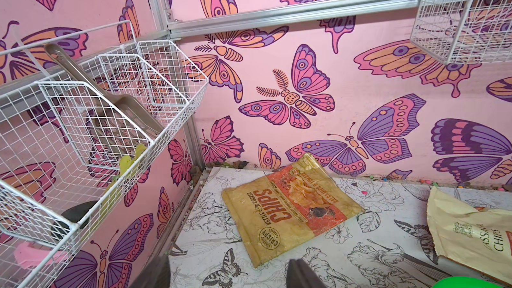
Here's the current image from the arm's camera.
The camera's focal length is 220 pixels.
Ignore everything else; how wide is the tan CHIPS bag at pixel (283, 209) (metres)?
0.280
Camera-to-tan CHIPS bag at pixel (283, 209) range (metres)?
0.530
